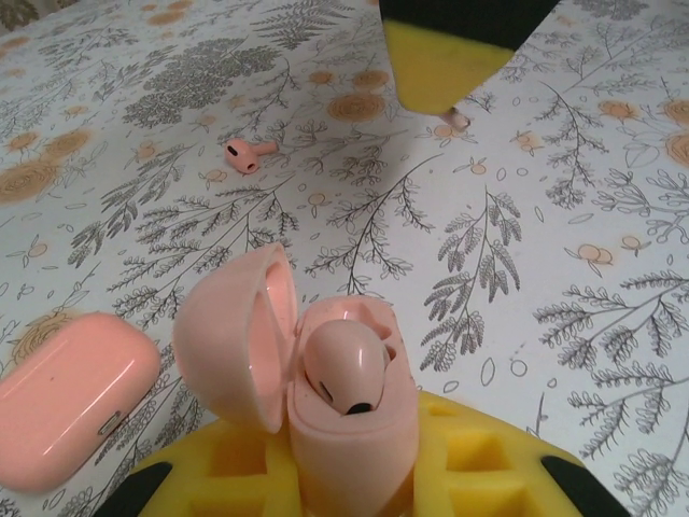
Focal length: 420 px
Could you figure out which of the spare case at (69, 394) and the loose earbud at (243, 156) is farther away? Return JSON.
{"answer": "loose earbud"}

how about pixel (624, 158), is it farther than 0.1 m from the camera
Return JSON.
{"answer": true}

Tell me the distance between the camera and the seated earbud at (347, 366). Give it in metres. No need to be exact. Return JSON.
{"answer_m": 0.06}

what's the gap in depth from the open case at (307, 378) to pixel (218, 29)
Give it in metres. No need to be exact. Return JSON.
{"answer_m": 0.35}

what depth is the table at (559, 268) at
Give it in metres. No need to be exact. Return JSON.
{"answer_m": 0.18}

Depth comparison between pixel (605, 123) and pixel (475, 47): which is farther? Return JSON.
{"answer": "pixel (605, 123)"}

